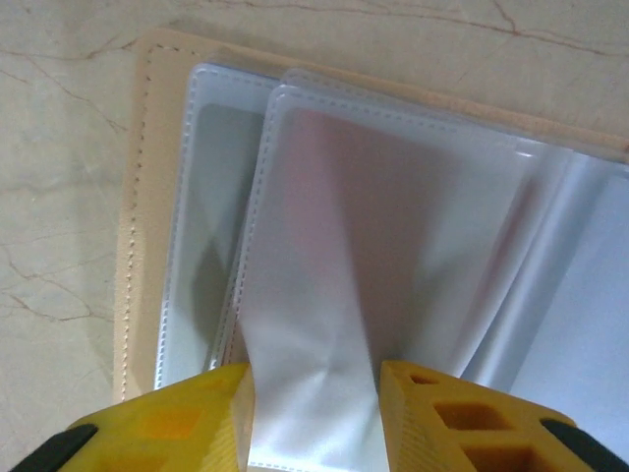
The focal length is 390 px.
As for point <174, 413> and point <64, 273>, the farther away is point <64, 273>.
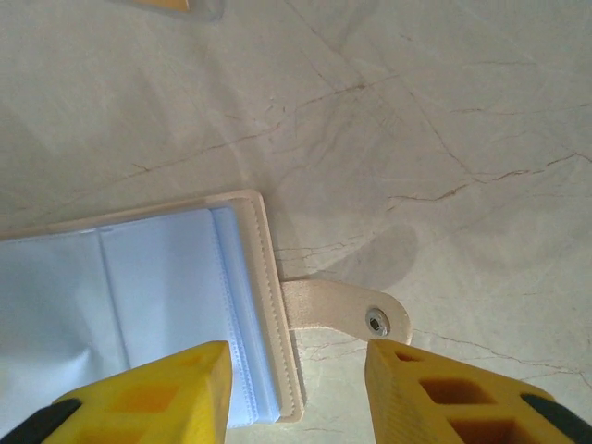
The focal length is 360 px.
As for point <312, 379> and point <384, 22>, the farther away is point <312, 379>.
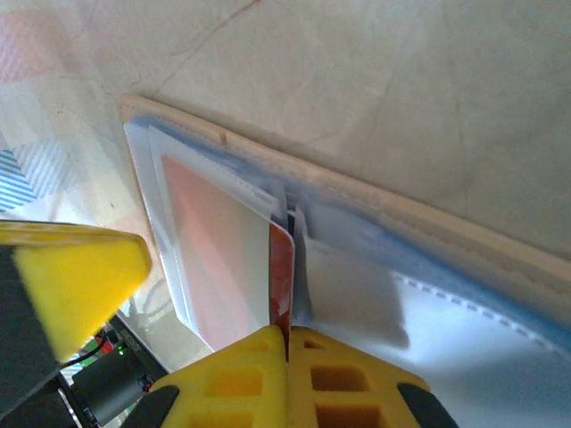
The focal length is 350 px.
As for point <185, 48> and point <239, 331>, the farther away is point <239, 331>.
